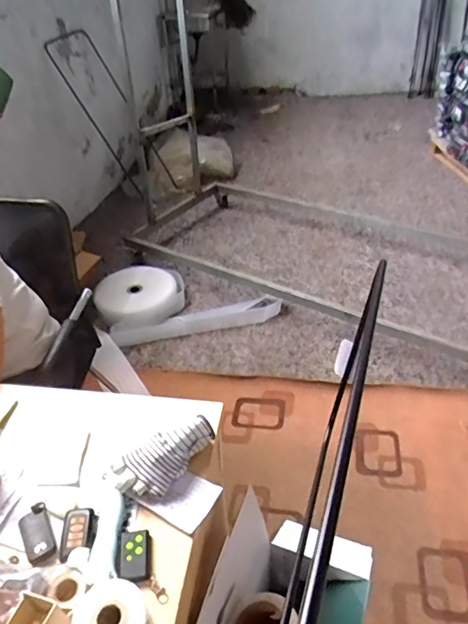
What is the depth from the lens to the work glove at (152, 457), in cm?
71.5
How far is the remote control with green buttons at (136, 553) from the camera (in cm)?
63.5
